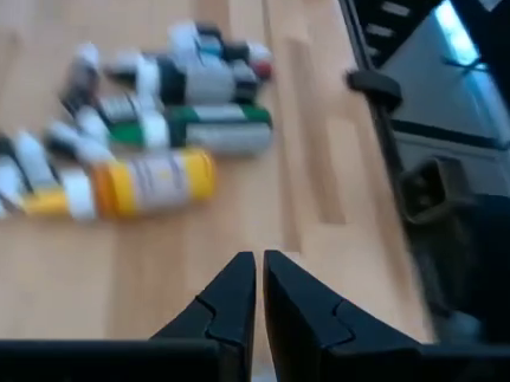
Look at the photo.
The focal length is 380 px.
Prompt: Need depth of the yellow bottle at <159, 181> from the camera. I need it in cm. Tell me briefly.
Response: Its depth is about 24.1 cm.

Prompt: How should the TCP move, along its own three axes, to reach the green bottle at <230, 129> (cm)? Tell me briefly.
Response: Roughly 0.8 cm left, 1.1 cm up and 18.2 cm forward.

Prompt: The yellow bottle at <159, 181> on the left side of the tool? Write 1 for yes and 0 for no.
Response: 1

